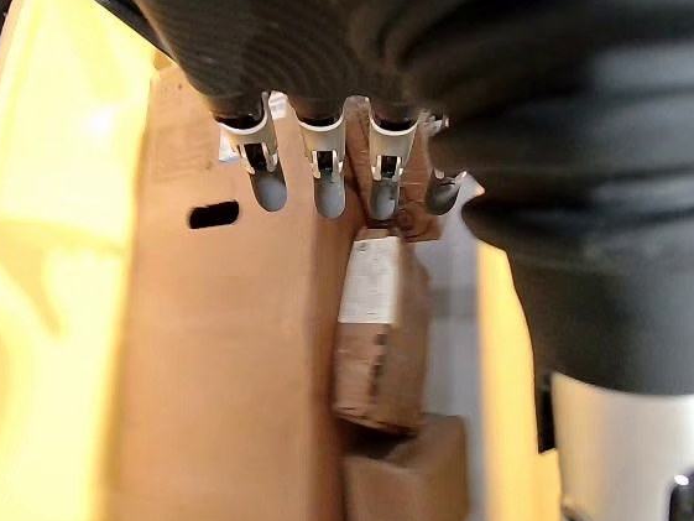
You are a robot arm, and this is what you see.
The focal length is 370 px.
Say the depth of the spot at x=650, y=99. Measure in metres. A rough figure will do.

about 0.04 metres

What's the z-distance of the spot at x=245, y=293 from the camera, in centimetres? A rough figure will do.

about 34 centimetres

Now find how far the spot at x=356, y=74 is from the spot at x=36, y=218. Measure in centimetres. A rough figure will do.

about 40 centimetres

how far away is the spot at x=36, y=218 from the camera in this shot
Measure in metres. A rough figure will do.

about 0.36 metres

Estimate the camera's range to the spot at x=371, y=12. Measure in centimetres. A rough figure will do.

about 6 centimetres

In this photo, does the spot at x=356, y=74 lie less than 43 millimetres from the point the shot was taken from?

no

